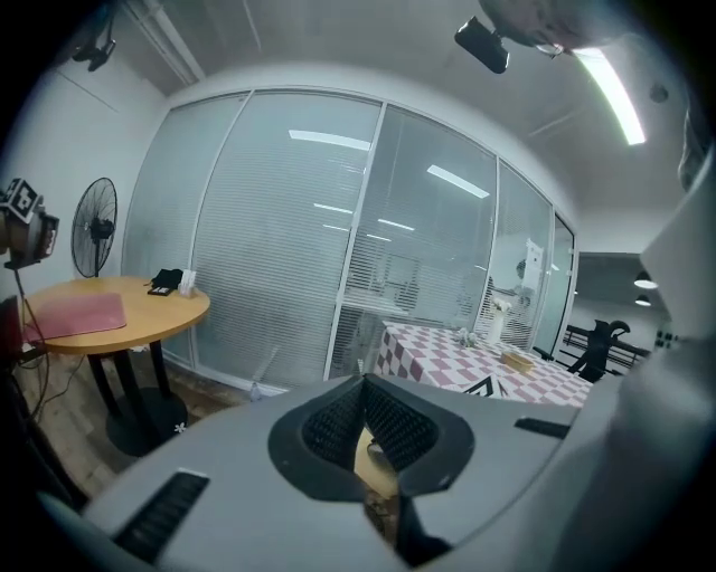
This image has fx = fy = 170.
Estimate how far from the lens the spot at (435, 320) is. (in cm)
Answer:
113.9 cm
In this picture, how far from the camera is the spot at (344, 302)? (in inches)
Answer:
41.1 in
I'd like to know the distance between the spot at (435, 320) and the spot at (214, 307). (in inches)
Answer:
61.1 in
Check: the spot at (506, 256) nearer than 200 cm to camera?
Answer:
yes
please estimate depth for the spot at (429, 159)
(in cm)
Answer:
99.7 cm
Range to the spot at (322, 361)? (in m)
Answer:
1.077 m
